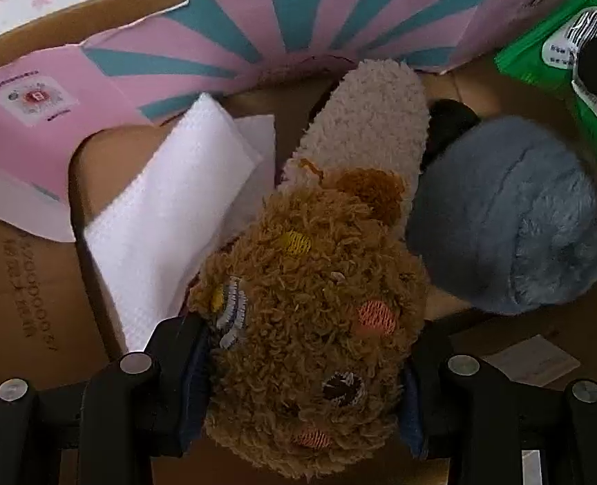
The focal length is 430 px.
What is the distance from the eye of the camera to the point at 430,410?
0.252 ft

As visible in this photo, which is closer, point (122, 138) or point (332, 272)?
point (332, 272)

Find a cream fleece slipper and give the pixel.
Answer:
(370, 114)

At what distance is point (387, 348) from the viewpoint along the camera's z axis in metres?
0.091

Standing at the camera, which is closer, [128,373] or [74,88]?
[128,373]

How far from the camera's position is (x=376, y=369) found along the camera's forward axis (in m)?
0.090

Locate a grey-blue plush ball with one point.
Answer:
[508, 217]

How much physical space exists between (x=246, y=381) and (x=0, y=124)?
15.0 cm

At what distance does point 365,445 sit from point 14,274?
6.15 inches

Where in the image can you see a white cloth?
(177, 196)

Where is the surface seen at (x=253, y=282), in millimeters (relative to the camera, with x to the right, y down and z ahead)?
(-10, 9, 97)

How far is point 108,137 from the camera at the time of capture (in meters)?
0.208

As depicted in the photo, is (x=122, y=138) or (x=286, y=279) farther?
(x=122, y=138)

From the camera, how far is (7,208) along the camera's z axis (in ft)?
0.518

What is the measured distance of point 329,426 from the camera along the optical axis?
0.091 m

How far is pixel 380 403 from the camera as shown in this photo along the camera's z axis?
90mm

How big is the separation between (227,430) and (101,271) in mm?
133

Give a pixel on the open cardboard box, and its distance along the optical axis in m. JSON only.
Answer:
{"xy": [23, 307], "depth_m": 0.158}

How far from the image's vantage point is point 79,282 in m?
0.201

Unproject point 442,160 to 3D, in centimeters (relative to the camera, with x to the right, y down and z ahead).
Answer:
(5.5, -3.0, 15.4)

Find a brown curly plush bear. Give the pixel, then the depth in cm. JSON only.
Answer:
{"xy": [320, 314], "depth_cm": 9.3}
